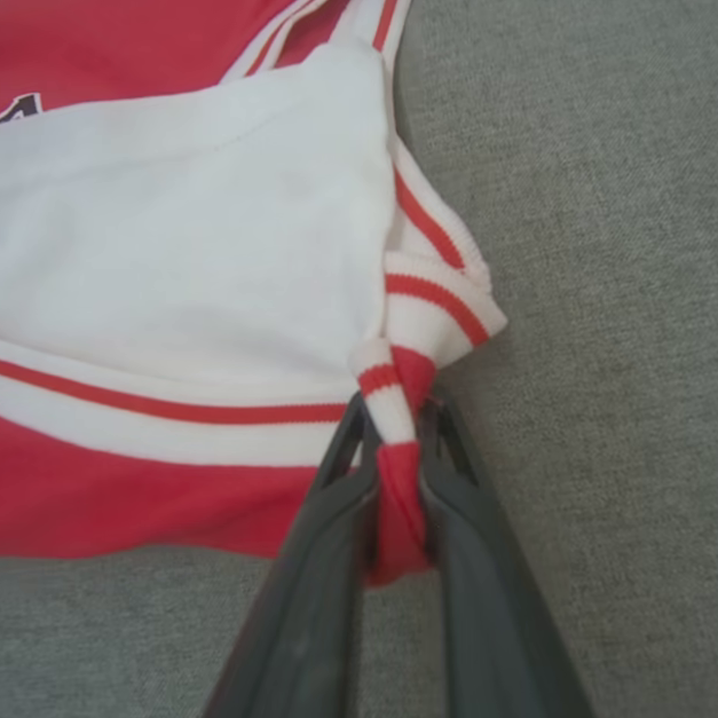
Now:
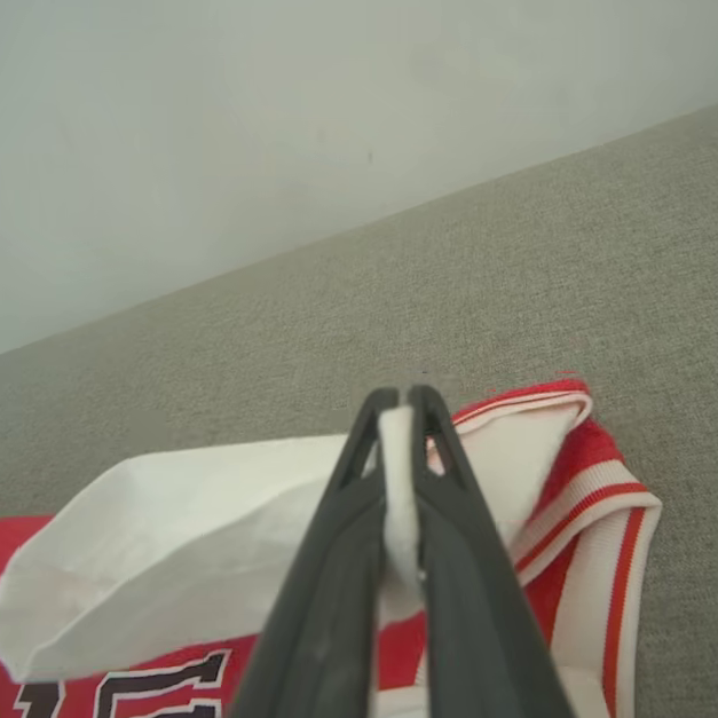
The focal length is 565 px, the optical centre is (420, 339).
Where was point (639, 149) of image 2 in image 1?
out of view
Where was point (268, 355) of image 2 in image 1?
out of view
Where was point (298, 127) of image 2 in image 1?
out of view
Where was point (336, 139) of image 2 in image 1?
out of view
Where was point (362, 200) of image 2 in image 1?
out of view
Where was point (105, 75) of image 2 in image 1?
out of view
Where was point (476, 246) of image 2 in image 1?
out of view
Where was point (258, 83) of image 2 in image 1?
out of view
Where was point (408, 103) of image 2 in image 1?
out of view
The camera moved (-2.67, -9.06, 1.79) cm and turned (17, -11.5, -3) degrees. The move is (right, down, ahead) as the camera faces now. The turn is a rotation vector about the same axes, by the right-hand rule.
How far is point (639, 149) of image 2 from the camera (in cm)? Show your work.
In image 1: out of view, so can't triangulate
Estimated depth ≈ 32.0 cm
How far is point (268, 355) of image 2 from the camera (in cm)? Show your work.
In image 1: out of view, so can't triangulate
Estimated depth ≈ 29.7 cm
